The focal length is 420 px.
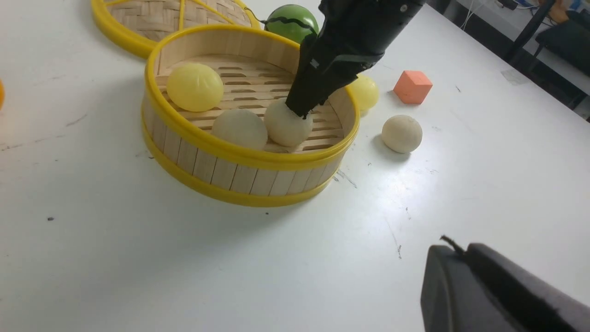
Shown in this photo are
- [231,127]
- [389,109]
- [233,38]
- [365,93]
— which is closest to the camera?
[231,127]

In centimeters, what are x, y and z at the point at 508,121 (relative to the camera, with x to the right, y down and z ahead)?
(34.9, -8.2, 69.1)

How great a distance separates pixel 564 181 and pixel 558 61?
2.219 ft

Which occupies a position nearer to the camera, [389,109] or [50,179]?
[50,179]

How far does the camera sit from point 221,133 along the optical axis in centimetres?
37.6

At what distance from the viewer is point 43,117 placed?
391 mm

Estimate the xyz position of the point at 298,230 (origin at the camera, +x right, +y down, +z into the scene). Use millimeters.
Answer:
(2, 56, 394)

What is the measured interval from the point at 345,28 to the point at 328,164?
131 mm

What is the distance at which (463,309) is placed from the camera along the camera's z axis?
0.286 ft

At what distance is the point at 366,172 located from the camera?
1.593ft

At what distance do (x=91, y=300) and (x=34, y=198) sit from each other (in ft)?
0.34

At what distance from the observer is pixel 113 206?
0.35 m

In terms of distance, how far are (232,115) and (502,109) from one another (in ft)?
1.75

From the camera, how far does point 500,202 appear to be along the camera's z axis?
1.738 feet

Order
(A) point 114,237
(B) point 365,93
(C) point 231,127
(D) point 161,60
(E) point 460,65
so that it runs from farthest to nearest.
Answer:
(E) point 460,65, (B) point 365,93, (D) point 161,60, (C) point 231,127, (A) point 114,237

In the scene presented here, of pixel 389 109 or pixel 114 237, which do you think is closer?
pixel 114 237

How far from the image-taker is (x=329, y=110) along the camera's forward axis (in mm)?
477

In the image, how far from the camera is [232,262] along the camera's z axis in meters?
0.35

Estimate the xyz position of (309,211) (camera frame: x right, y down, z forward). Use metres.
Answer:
(0.012, 0.040, 0.415)

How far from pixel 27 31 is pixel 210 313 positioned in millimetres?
386

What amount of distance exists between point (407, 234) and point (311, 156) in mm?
144

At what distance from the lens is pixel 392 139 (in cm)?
51.8
